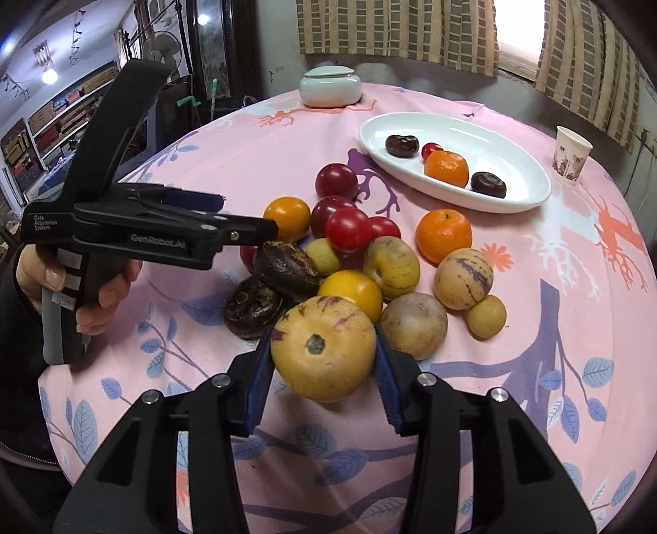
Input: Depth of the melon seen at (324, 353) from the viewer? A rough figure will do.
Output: roughly 9 centimeters
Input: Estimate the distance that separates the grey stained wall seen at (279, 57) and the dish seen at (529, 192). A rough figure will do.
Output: roughly 150 centimeters
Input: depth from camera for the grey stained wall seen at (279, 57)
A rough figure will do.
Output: roughly 106 centimeters
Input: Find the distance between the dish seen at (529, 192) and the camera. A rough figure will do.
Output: roughly 22 centimeters
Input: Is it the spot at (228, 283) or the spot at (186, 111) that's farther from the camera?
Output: the spot at (186, 111)
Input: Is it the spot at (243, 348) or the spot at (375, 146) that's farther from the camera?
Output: the spot at (375, 146)
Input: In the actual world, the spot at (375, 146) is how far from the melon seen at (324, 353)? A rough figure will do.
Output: roughly 27 centimeters
